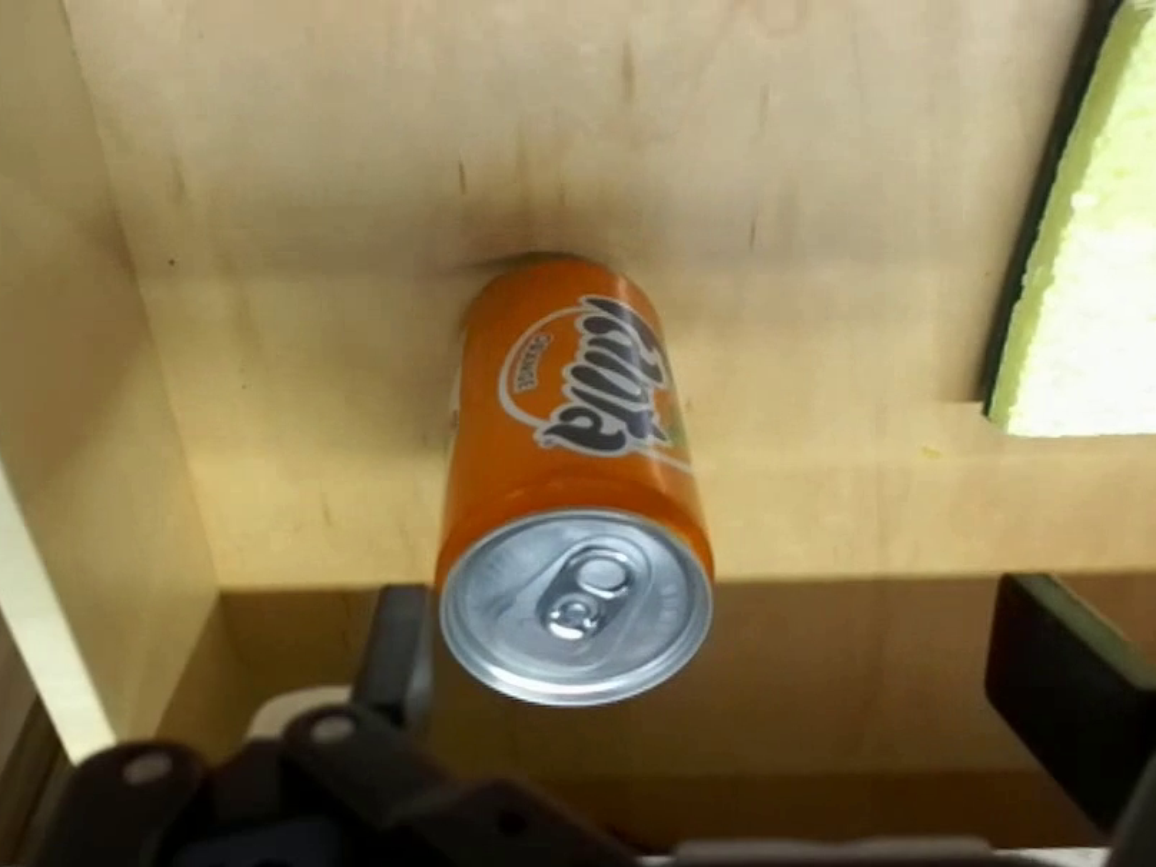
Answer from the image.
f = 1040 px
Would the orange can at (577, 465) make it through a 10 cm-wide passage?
Yes
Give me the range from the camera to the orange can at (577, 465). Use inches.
7.9
